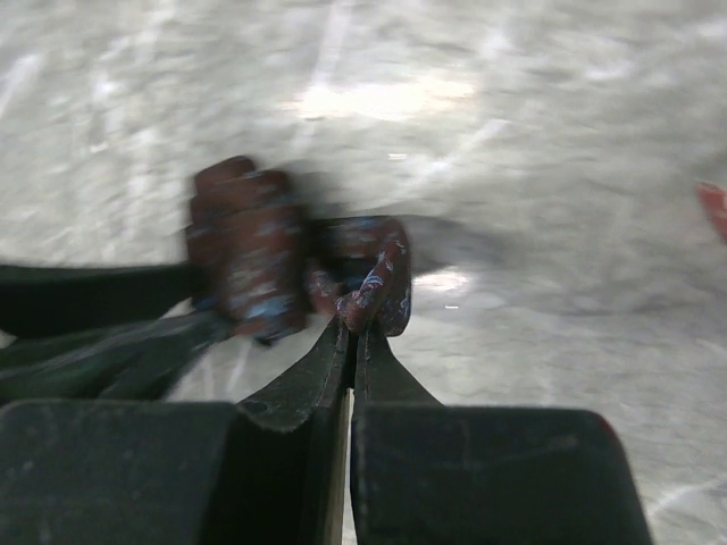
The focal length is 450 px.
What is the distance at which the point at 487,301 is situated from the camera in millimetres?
199

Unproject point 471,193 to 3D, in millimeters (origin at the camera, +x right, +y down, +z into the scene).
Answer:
(42, -32, 190)

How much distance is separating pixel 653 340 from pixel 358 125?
0.153 m

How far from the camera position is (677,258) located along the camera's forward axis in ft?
0.538

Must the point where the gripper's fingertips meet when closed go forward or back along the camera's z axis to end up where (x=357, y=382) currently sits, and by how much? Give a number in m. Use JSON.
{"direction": "back", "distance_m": 0.060}

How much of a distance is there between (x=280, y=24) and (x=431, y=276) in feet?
0.449

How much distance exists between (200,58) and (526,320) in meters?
0.208

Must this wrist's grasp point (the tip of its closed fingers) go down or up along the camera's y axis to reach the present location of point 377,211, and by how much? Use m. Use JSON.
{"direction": "up", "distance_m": 0.046}

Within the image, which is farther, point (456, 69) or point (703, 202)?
point (456, 69)

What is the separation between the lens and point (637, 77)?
15.5 centimetres

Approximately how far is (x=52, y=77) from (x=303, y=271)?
0.231 meters

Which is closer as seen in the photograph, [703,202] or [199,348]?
[703,202]

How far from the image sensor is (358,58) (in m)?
0.195

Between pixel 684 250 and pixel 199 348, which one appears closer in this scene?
pixel 684 250

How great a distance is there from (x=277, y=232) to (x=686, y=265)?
0.522ft

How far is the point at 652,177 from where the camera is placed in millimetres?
161

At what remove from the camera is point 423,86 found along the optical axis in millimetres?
187

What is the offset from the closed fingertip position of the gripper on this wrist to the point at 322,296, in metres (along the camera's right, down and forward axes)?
(-0.014, -0.008, 0.021)

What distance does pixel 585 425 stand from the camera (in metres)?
0.033

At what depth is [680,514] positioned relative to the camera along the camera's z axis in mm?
187

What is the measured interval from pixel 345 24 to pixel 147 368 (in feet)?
0.551

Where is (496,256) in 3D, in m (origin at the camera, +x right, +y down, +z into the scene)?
(0.054, -0.006, 0.192)

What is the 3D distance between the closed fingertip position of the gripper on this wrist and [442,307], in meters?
0.071

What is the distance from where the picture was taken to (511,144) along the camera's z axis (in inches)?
7.01

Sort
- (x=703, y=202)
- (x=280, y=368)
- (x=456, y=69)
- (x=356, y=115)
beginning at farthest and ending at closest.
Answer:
(x=280, y=368)
(x=356, y=115)
(x=456, y=69)
(x=703, y=202)

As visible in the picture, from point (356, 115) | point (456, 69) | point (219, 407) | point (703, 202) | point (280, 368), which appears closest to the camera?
point (219, 407)

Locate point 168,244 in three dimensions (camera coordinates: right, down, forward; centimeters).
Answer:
(-12.6, -1.6, 27.5)
